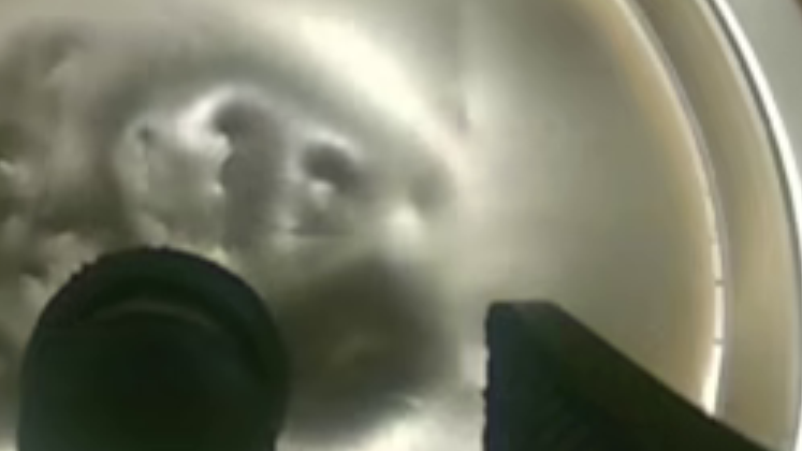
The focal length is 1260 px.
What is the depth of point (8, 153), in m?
0.136
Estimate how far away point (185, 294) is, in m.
0.120
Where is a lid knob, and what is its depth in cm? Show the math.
Location: (159, 423)
Edges: (20, 394), (282, 426)
Size in the image = sqrt((282 - 20)**2 + (426 - 394)**2) = 264 px
Physical size ~ 2.5 cm
Depth = focal length * physical size / size in the image = 1260 * 2.5 / 264 = 11.9 cm
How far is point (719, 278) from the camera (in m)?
0.145
